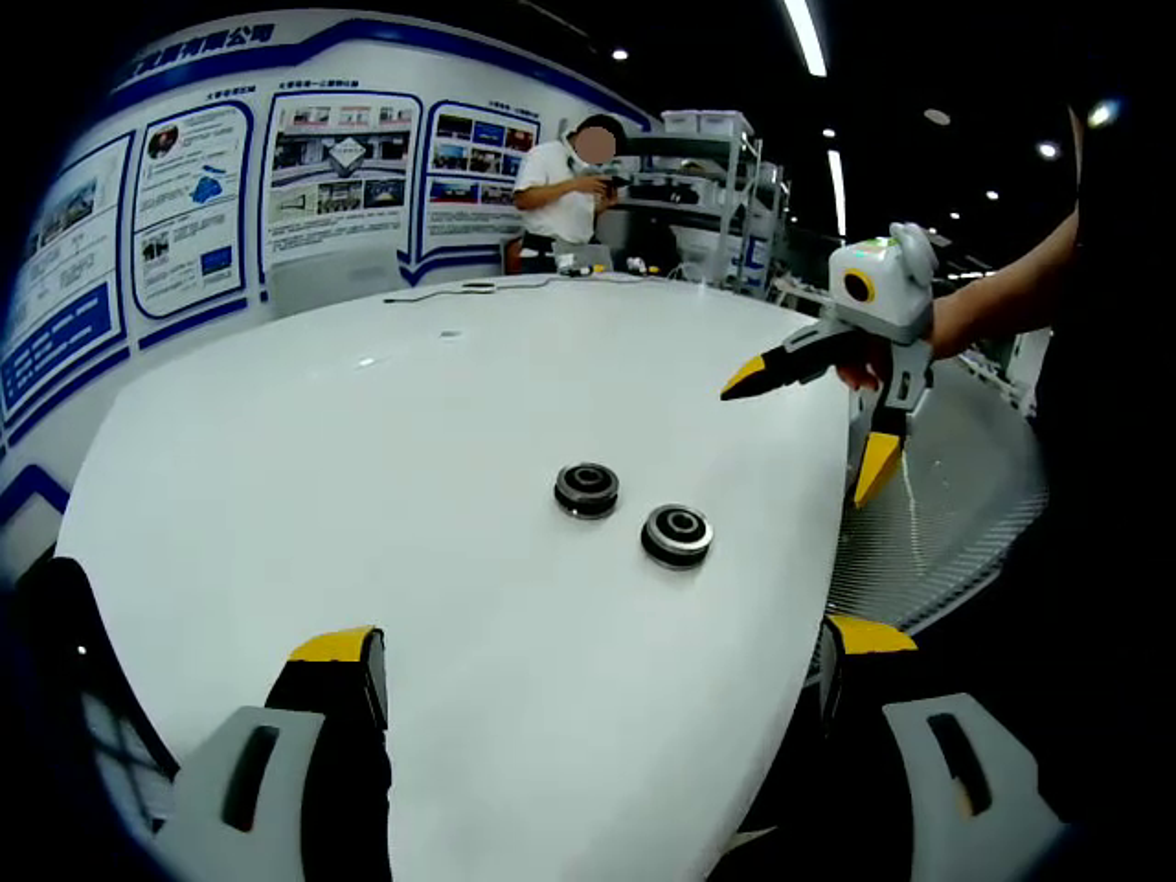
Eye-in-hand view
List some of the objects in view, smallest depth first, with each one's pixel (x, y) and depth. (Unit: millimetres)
black metal round bearing: [678, 537], 222 mm
black metal round bearing: [581, 489], 254 mm
information poster: [474, 155], 1904 mm
metal storage shelf: [741, 180], 2384 mm

